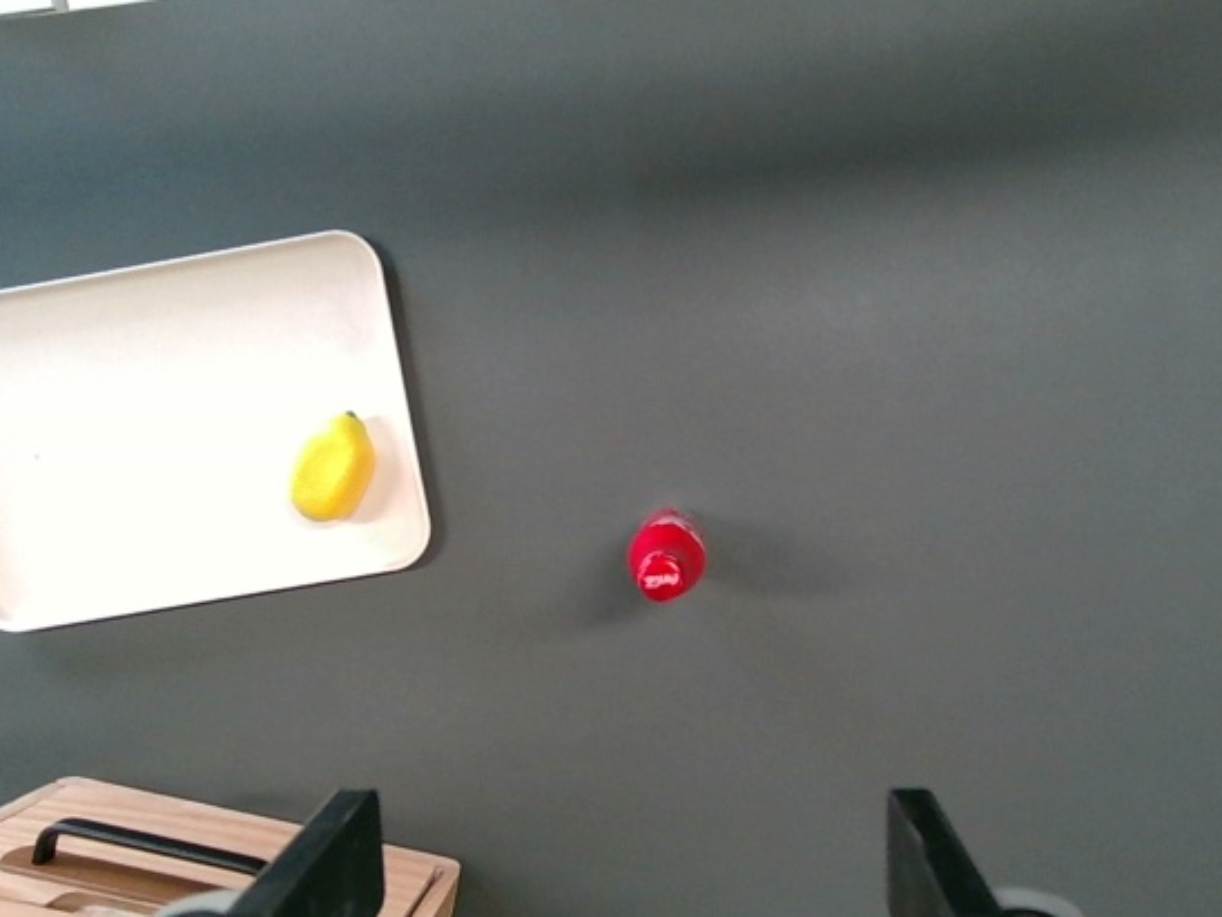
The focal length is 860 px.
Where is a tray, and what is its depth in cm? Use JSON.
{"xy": [141, 407], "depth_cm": 67.4}
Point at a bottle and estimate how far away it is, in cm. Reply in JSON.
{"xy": [665, 547], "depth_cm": 56.3}
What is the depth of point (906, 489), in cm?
68.0
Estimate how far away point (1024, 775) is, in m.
0.696
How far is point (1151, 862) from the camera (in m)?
0.701
